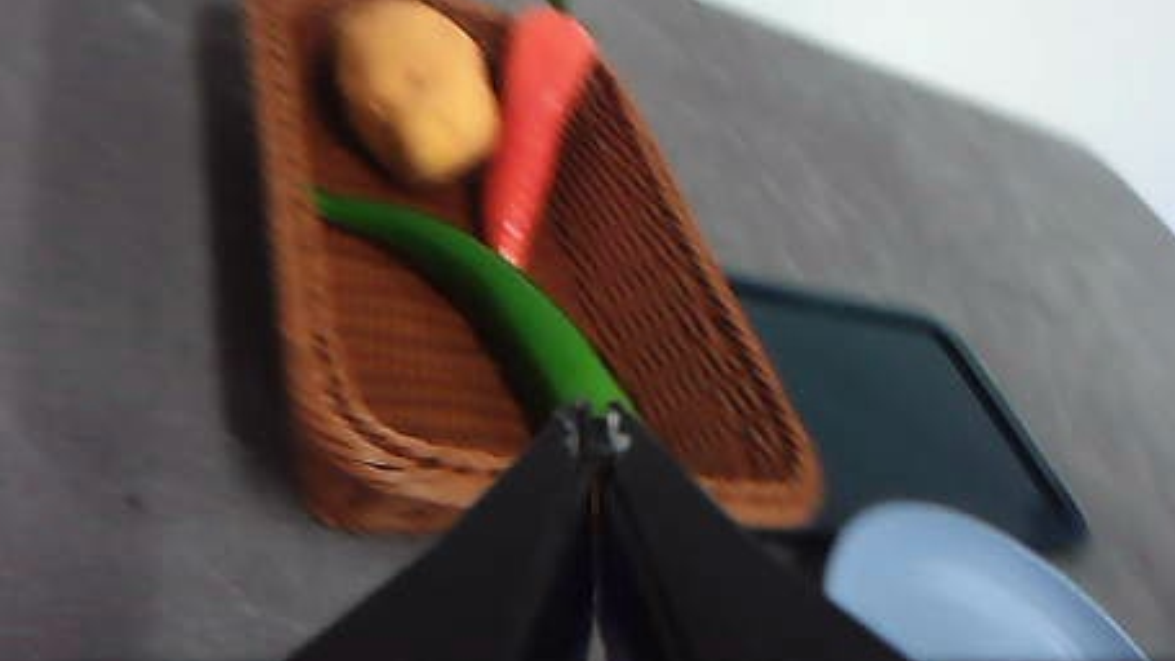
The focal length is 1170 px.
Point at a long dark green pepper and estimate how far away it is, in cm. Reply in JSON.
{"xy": [479, 293], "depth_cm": 44.4}
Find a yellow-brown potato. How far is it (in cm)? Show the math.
Position in the image: (414, 89)
Edges: (341, 110), (487, 67)
Size in pixels = sqrt((487 - 341)^2 + (110 - 67)^2) = 152 px
Physical size ≈ 6.3 cm
Distance = focal length * physical size / size in pixels = 1170 * 6.3 / 152 = 48.5 cm
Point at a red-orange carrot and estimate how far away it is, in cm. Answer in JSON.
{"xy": [535, 120], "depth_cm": 51.7}
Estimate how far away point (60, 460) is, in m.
0.336
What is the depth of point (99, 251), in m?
0.402
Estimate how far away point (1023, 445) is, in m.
0.630
